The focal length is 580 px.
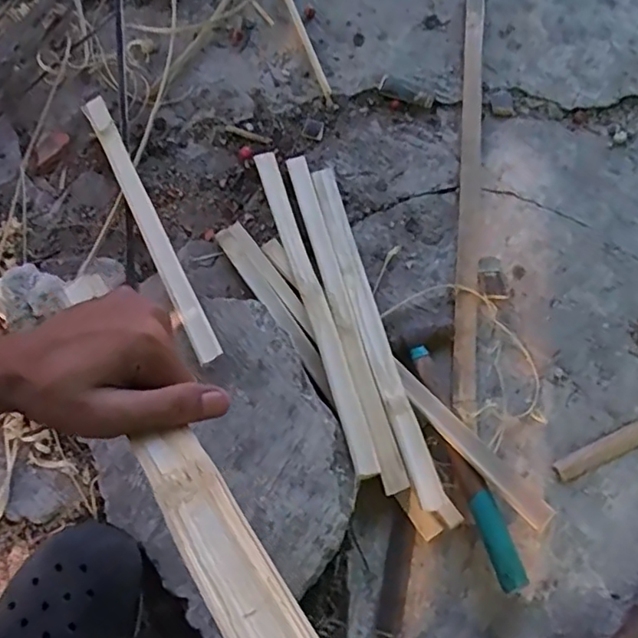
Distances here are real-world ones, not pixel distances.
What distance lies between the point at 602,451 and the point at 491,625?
217mm

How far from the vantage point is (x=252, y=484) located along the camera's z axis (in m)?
0.586

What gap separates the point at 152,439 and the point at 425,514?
36.6cm

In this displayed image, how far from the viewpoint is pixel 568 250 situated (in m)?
0.712

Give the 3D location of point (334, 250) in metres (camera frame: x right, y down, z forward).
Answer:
(0.019, -0.083, 0.699)

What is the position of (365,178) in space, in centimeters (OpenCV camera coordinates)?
(6.0, -18.3, 75.1)

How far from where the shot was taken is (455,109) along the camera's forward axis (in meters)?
0.776

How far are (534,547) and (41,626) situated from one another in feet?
1.602

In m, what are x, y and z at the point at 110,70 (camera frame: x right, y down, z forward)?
(-0.289, -0.346, 0.803)

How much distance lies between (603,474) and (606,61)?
0.549m

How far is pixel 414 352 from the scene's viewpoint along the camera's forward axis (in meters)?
0.644

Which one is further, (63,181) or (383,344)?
(63,181)

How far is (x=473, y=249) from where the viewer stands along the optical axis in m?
0.699

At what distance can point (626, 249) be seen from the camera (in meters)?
0.710

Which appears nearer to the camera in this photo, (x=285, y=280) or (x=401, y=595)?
(x=401, y=595)

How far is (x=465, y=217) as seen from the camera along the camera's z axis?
712mm

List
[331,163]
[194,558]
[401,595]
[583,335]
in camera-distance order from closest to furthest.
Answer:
[194,558] < [401,595] < [583,335] < [331,163]

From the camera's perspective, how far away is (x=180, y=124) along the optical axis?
79.1 centimetres

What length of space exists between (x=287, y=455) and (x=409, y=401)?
0.459 ft

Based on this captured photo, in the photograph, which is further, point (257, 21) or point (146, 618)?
point (257, 21)

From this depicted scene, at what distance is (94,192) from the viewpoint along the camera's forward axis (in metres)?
0.757

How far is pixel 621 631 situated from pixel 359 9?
2.762 feet

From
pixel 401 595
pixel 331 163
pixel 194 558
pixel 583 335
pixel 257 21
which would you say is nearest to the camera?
pixel 194 558
